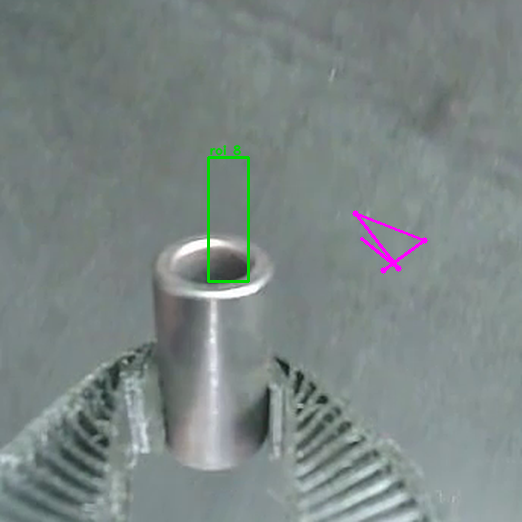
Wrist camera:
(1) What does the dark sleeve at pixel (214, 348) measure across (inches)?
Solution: 0.8 in
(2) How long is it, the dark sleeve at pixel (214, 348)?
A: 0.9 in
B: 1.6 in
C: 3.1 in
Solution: B
